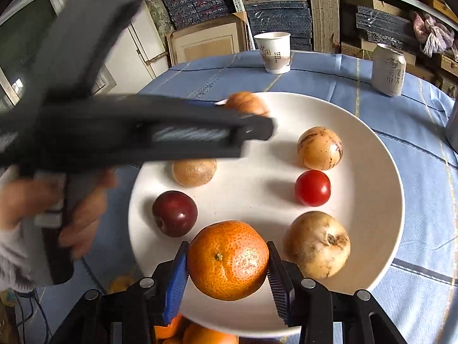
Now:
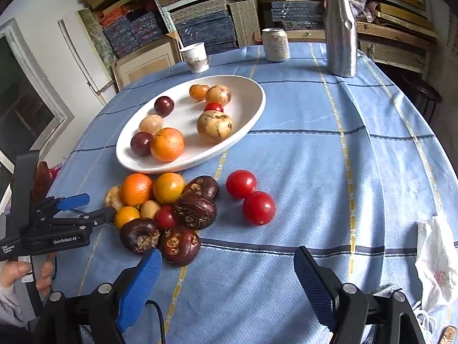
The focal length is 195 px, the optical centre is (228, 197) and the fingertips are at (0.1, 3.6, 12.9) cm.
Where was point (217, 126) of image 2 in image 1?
[329, 268]
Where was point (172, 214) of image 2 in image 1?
out of view
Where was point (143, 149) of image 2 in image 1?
[172, 228]
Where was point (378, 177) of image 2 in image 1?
out of view
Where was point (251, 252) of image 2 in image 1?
out of view
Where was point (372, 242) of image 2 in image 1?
out of view
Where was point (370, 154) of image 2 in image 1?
out of view
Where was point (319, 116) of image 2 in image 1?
[441, 239]
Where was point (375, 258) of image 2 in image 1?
out of view
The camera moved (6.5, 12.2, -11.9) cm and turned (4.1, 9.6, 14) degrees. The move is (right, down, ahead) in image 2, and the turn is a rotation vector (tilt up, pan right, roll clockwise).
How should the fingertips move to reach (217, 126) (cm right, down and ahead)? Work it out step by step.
In image 1: (329, 268)
Lens distortion: noticeable, but triangulation still works here
Corrected for the turn = (329, 268) rotated by (-4.1, -9.6, -14) degrees = (307, 256)
Shift in y = 256 − 126 = 130 px
Pixels from centre = 256 − 197 = 59 px
Depth = (focal length × move down − pixels from centre × move ahead) / shift = (195 × 12.2 − 59 × (-11.9)) / 130 = (2379 − (-702.1)) / 130 = 3081.1 / 130 = 23.7 cm
Right of the camera ≈ -1.5 cm
Down from the camera ≈ -9.0 cm
Offset = (right, down, depth) − fingertips = (-1.5, -9.0, 23.7) − (0.1, 3.6, 12.9) = (-1.6, -12.6, 10.8) cm
Is that point where the fingertips would close? no
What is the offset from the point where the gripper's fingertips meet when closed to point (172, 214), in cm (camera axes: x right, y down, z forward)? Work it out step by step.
In image 1: out of view, so can't triangulate
Depth ≈ 19.8 cm
Right of the camera ≈ -5.9 cm
Down from the camera ≈ 1.8 cm
Offset = (right, down, depth) − fingertips = (-5.9, 1.8, 19.8) − (0.1, 3.6, 12.9) = (-6.0, -1.8, 6.9) cm
Is that point where the fingertips would close? no
